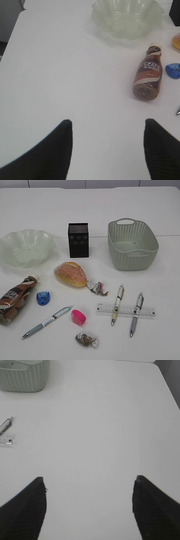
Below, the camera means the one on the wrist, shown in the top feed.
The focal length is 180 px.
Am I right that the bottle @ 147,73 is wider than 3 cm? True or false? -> True.
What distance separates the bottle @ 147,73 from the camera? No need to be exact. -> Around 39 cm.
